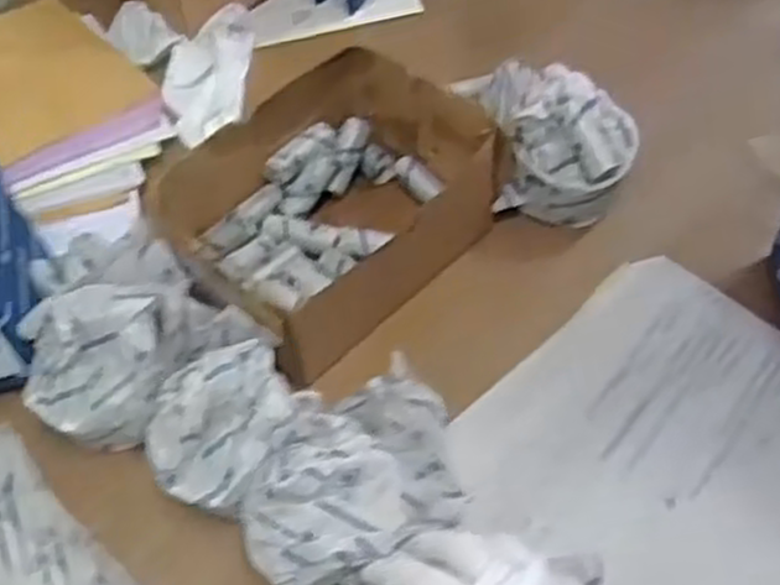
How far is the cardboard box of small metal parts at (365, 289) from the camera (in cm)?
68.8
